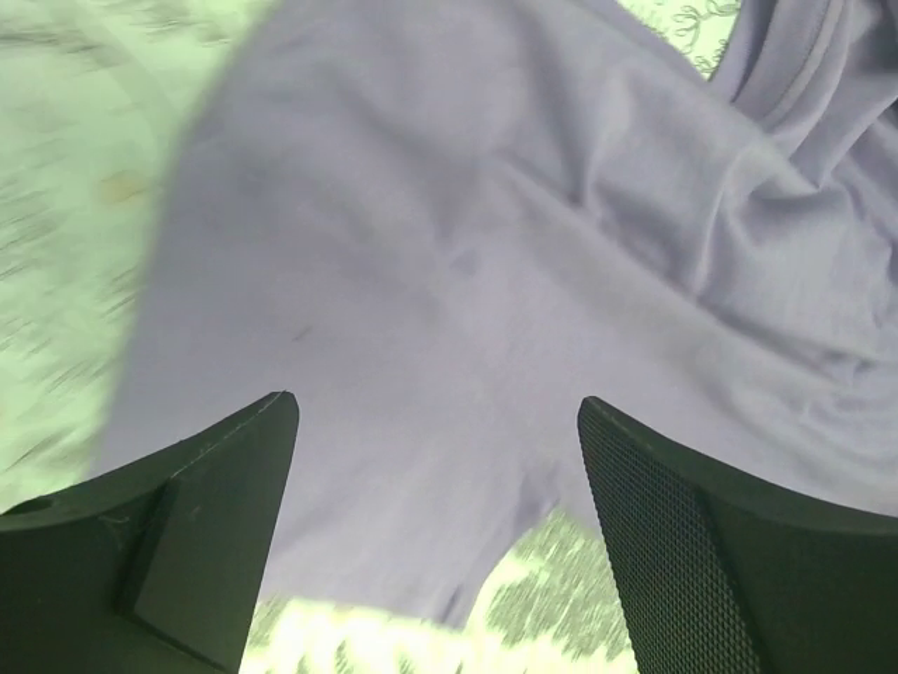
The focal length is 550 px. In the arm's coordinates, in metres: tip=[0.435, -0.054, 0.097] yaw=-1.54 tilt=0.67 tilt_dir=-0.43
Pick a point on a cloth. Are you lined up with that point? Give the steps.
Cloth: at (413, 239)
Where the gripper would land if lowered straight down: (369, 331)
Error right in the picture ≈ 0.019 m
Error up in the picture ≈ 0.036 m
Picture right, in the arm's axes = (cos(yaw), sin(yaw)) = (cos(-1.54), sin(-1.54)) = (0.031, -1.000)
Picture up, in the arm's axes = (-sin(yaw), cos(yaw)) = (1.000, 0.031)
Move = error right × picture right + error up × picture up = 0.019 × (0.031, -1.000) + 0.036 × (1.000, 0.031) = (0.037, -0.018) m
Target = tip + move = (0.435, -0.054) + (0.037, -0.018) = (0.472, -0.072) m
Length of the move = √(0.037² + (-0.018)²) = 0.041 m
Lined up (within 0.02 m)? 0.041 ≥ 0.02, so no
